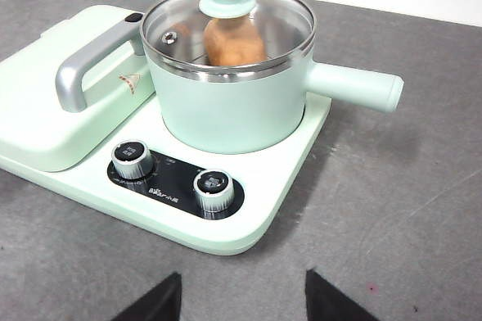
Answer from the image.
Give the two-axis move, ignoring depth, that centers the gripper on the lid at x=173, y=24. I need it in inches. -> Slide 2.6 inches to the left and 3.8 inches up.
